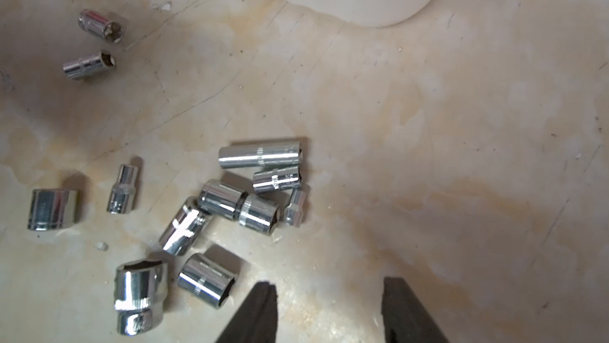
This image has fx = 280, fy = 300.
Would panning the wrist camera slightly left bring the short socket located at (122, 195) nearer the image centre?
Yes
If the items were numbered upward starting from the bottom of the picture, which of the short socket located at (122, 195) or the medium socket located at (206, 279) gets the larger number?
The short socket
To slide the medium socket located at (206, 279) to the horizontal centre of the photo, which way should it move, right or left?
Right
